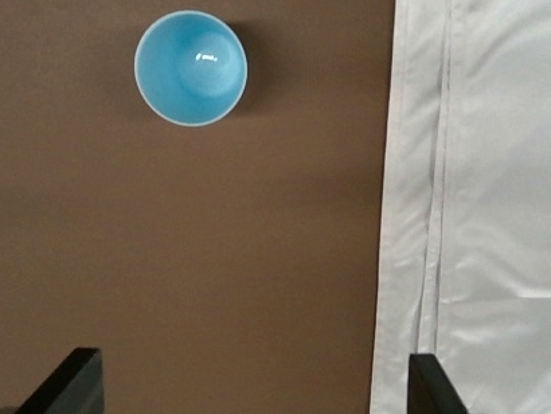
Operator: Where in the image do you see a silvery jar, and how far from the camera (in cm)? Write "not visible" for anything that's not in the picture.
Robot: not visible
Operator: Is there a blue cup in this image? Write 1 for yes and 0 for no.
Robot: 1
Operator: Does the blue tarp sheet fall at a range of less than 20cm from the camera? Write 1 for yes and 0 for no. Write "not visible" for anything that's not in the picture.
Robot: not visible
